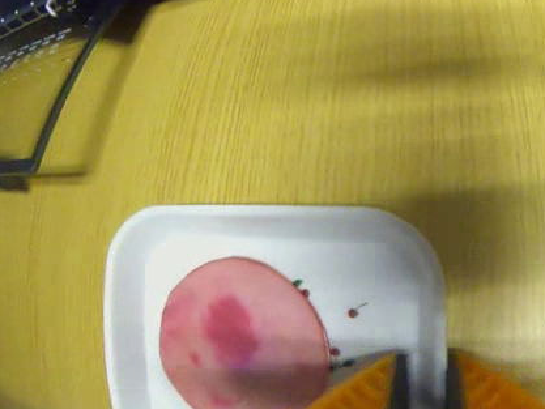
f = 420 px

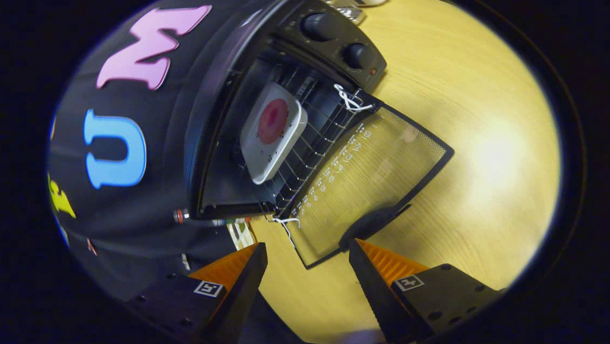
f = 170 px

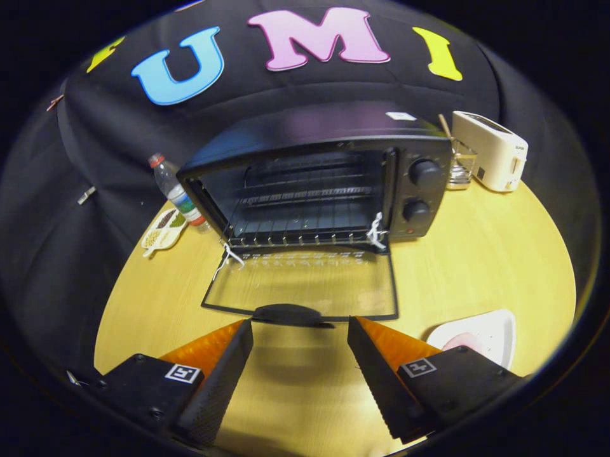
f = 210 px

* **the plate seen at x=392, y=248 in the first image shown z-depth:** 16.7 cm
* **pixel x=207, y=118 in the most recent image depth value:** 53.5 cm
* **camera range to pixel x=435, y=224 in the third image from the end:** 16.4 cm
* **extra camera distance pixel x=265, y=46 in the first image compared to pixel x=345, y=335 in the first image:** 5.5 cm
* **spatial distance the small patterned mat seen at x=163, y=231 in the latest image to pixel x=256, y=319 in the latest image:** 37.8 cm
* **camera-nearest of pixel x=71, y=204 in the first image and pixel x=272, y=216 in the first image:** pixel x=272, y=216 in the first image
